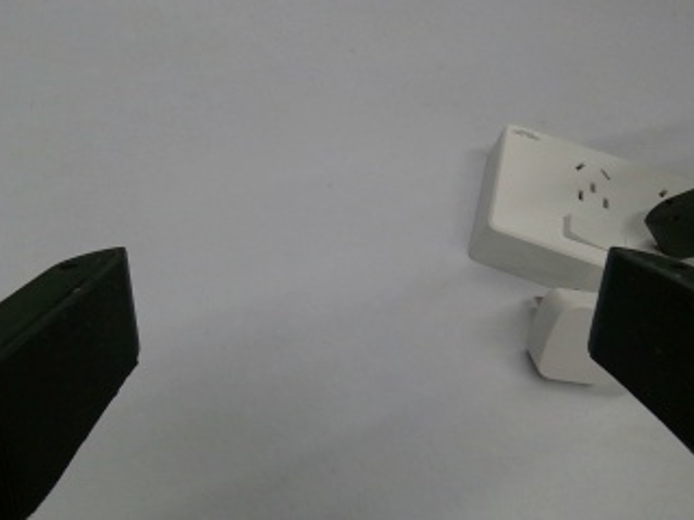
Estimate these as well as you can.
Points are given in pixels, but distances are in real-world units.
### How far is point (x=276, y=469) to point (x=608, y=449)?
Roughly 12.9 cm.

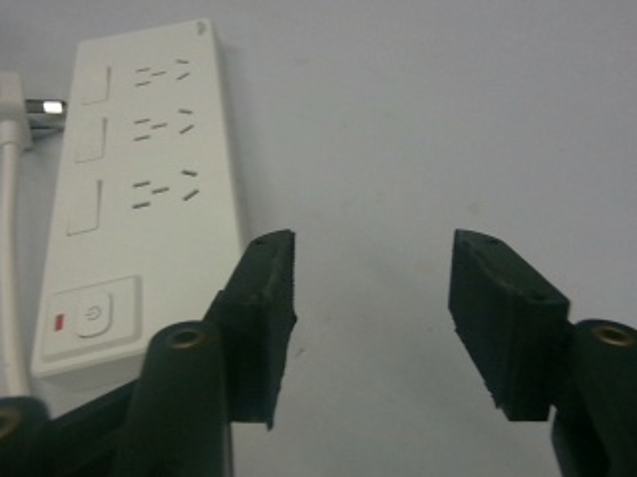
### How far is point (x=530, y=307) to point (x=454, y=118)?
Roughly 20.5 cm.

